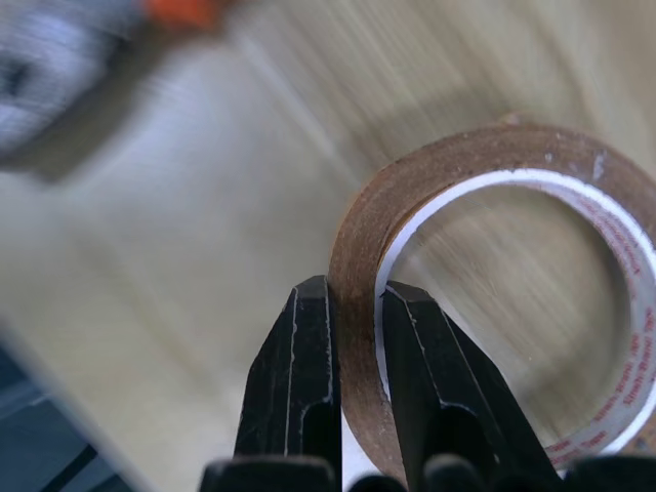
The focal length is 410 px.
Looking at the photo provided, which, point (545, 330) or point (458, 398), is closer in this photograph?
point (458, 398)

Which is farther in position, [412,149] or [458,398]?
[412,149]

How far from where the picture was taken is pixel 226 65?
0.387 feet

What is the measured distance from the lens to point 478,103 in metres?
0.124

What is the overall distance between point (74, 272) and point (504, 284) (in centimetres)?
13.1

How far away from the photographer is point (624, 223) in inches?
4.12

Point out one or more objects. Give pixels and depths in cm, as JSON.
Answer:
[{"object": "tape", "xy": [492, 297], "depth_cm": 12.3}]

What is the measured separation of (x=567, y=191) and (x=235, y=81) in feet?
0.319

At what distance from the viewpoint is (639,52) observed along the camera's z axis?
0.125m

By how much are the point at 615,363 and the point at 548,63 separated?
93 millimetres

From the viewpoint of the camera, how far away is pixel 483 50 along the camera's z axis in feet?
0.400

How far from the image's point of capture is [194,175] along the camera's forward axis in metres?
0.121

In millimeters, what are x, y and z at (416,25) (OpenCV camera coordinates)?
(28, -66, 119)

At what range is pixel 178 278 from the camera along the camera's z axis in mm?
123

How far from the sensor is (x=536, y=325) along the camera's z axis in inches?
4.86

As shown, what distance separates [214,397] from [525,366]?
0.098 m

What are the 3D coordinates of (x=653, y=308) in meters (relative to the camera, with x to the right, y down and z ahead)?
(0.086, 0.016, 0.104)

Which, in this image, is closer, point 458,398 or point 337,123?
point 458,398
